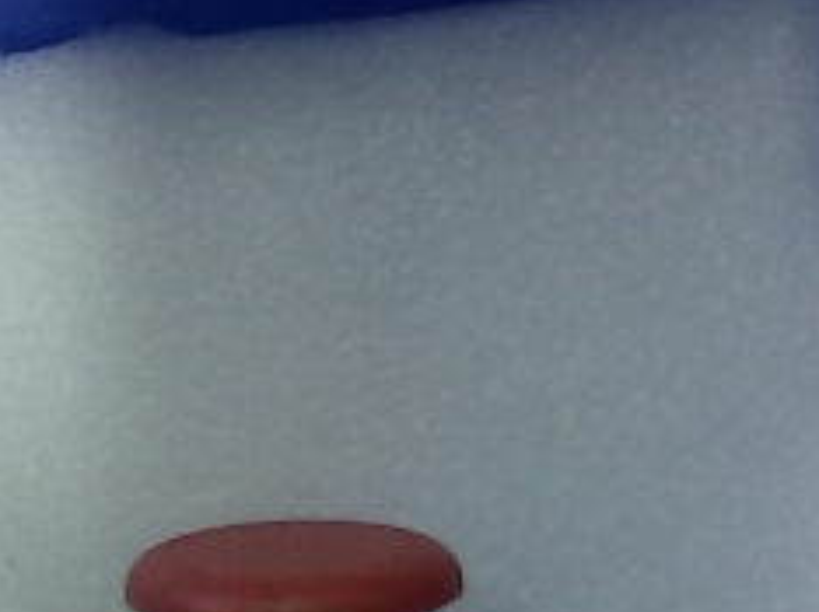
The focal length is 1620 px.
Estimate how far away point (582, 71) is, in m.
0.198
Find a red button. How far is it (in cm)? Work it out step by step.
Location: (274, 596)
Opposite edges: (127, 598), (456, 598)
Span in pixels = 456 - 127 = 329 px
True span ≈ 3.6 cm
Depth = focal length * true span / span in pixels = 1620 * 3.6 / 329 = 17.7 cm
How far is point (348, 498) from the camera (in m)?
0.205
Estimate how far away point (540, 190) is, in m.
0.200
